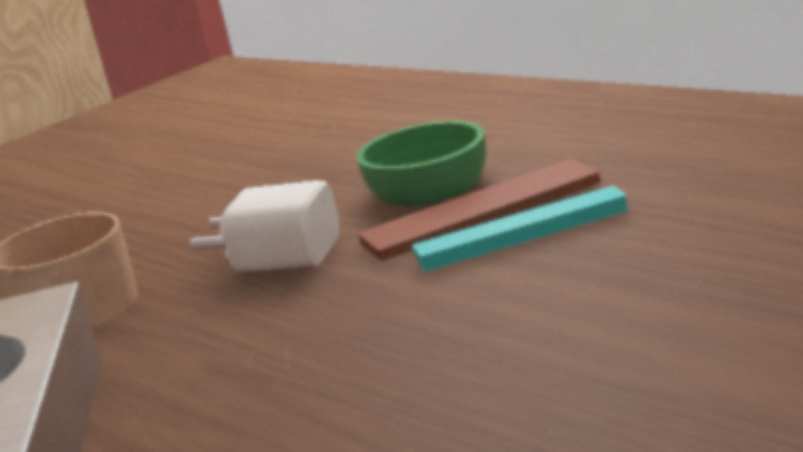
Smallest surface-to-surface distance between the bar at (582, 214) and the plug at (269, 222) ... 37 millimeters
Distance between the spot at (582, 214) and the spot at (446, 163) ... 64 millimeters
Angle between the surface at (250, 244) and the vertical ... 1 deg
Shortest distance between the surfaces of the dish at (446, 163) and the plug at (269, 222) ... 22 millimeters
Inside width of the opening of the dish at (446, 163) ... 47 millimeters
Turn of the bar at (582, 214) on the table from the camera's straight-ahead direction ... 80 deg
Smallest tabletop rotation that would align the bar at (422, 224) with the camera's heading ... 72 deg
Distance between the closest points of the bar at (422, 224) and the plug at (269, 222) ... 10 millimeters
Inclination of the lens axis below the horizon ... 22 deg
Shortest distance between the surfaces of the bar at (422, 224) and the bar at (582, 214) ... 10 millimeters
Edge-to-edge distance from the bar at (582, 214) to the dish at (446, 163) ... 44 millimeters
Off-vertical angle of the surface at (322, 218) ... 0 deg
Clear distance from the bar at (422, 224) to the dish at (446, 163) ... 9 millimeters
